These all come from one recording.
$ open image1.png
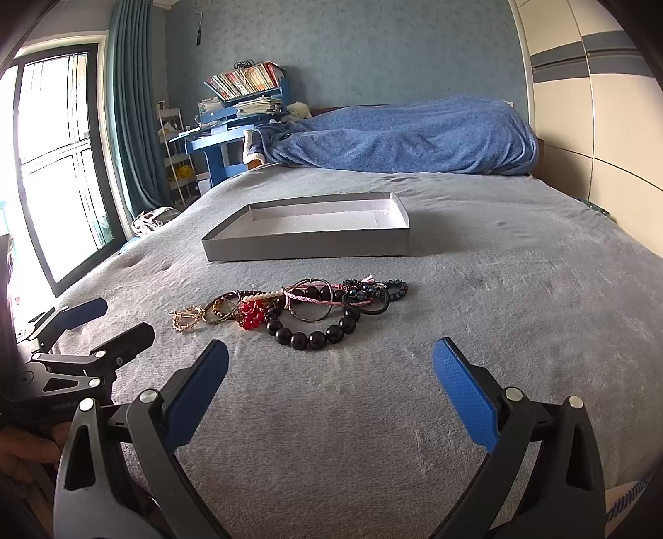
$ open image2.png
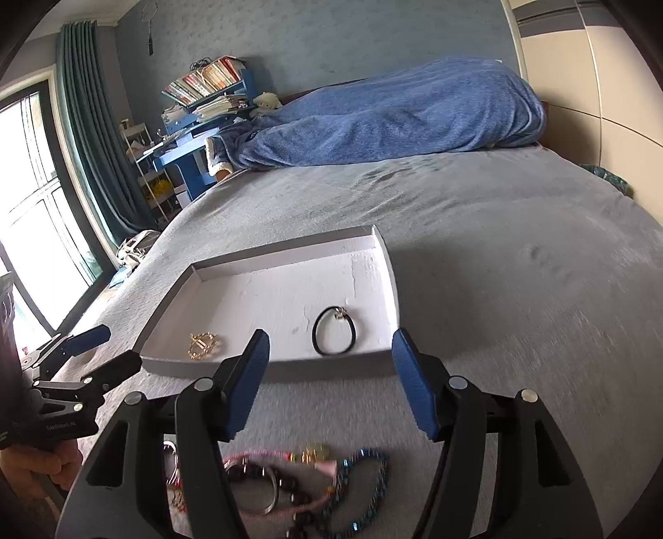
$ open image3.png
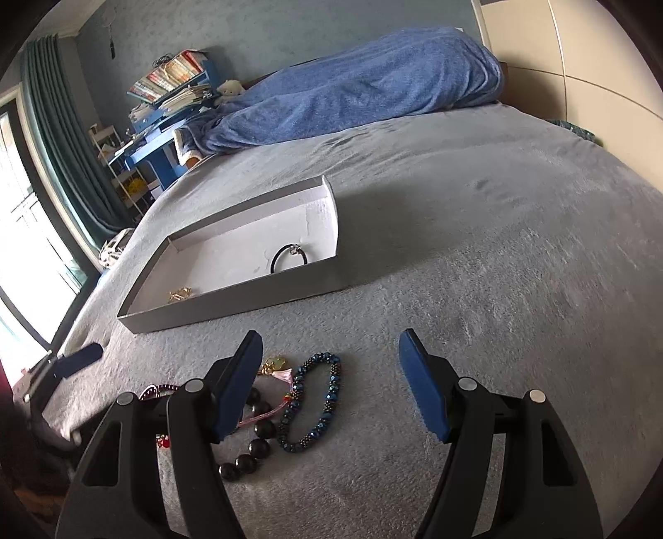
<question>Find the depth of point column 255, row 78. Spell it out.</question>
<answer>one thousand three hundred eighteen millimetres</answer>
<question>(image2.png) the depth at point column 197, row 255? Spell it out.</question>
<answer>four hundred seventy-five millimetres</answer>
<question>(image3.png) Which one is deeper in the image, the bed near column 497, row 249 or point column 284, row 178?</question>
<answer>point column 284, row 178</answer>
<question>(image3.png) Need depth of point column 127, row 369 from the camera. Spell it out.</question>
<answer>two hundred nineteen millimetres</answer>
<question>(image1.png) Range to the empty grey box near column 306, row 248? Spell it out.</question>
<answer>three hundred twenty-two millimetres</answer>
